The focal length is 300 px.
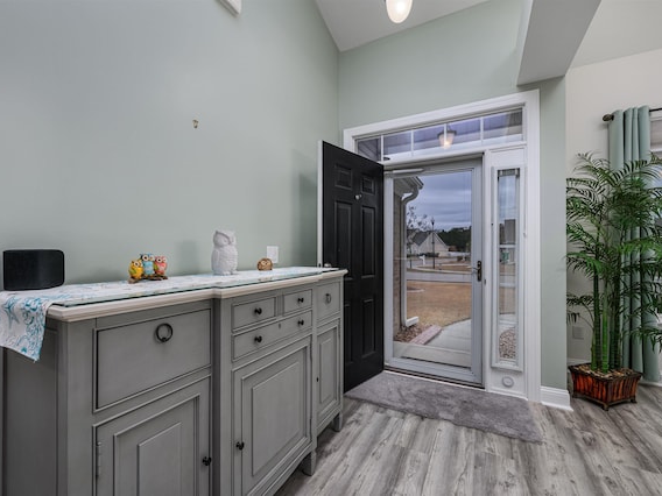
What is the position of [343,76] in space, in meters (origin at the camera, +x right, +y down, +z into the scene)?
(0.13, -1.90, 3.37)

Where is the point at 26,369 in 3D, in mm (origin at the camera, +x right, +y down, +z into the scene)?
(-908, 363, 880)

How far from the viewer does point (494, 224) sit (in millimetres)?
2674

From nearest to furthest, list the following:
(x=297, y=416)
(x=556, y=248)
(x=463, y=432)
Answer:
(x=297, y=416), (x=463, y=432), (x=556, y=248)

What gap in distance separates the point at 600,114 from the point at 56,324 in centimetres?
422

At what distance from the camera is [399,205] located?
3250mm

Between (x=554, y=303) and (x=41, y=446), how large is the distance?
311 centimetres

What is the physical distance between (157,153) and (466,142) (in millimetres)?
2569

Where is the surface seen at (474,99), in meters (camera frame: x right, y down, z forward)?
(1.29, -1.33, 2.76)

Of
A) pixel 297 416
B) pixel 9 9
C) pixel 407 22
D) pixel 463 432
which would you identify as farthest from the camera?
pixel 407 22

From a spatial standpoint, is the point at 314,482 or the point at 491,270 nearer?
the point at 314,482

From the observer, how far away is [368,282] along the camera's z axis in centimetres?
293

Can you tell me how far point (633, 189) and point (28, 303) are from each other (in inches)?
144

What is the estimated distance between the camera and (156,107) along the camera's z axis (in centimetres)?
148

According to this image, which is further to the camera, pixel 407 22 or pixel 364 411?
pixel 407 22

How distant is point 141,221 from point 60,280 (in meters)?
0.46

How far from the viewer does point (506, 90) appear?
265 cm

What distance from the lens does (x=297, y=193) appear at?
2632 millimetres

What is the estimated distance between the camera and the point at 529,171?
2543 mm

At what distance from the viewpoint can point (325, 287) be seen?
6.31 feet

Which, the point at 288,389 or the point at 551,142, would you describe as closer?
the point at 288,389

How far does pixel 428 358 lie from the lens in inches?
125

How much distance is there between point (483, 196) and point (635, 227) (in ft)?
4.06
